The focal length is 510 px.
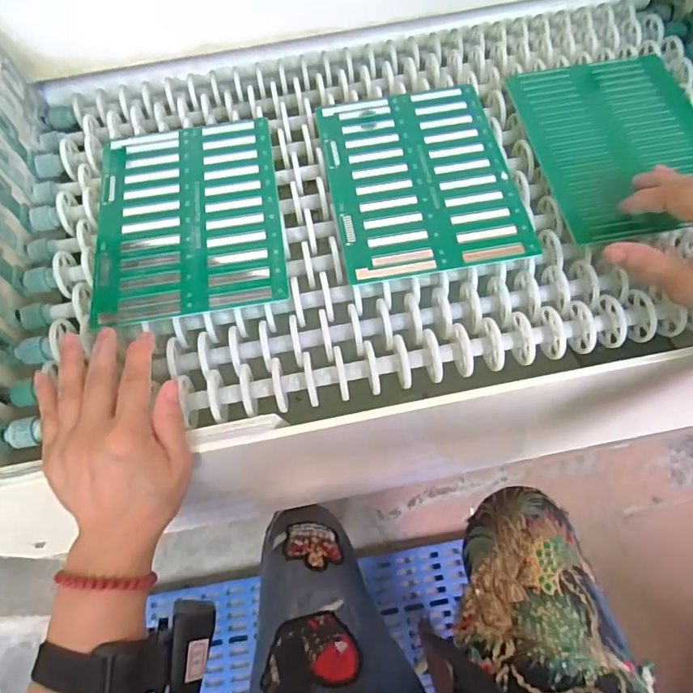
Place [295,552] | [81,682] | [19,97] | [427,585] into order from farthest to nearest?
[427,585], [295,552], [19,97], [81,682]

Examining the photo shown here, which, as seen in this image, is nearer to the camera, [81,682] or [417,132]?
[81,682]

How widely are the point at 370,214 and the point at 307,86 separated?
0.670 ft

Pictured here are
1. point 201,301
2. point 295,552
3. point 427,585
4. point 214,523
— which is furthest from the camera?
point 214,523

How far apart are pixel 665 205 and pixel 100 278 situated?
1.410 feet

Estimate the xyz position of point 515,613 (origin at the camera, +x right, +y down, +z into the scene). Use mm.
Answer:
(173, 274, 520)

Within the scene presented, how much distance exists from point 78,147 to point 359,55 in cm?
30.9

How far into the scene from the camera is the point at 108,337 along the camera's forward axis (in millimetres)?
373

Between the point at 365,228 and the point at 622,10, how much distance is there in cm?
41.7

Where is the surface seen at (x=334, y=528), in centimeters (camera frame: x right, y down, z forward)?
(-1.6, 25.3, 70.6)

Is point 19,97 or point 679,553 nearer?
point 19,97

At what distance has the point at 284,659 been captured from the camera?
509 mm

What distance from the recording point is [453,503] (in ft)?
4.07

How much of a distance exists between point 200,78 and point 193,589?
3.688ft

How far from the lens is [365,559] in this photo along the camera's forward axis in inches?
46.47

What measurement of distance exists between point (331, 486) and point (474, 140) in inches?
18.74

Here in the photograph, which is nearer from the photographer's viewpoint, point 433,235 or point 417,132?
point 433,235

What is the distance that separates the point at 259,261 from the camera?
41.6 cm

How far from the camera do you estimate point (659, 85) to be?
0.50 m

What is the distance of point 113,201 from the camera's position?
450 millimetres

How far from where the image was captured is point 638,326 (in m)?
0.41

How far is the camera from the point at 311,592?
57.9cm

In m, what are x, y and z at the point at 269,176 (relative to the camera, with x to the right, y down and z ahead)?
(-0.070, -0.154, 0.458)
